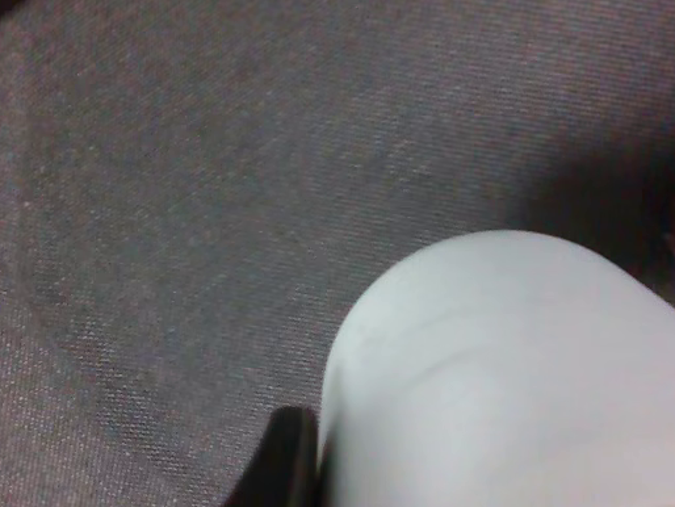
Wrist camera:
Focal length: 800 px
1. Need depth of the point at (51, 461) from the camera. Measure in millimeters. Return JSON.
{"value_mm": 307}
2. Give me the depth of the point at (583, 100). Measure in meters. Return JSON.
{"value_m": 0.275}
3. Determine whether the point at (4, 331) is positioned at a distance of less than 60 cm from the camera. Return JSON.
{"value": true}
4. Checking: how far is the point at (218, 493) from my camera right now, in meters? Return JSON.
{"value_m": 0.309}
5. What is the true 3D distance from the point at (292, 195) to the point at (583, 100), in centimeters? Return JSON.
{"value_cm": 10.4}
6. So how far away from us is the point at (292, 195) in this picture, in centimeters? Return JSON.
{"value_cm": 28.3}
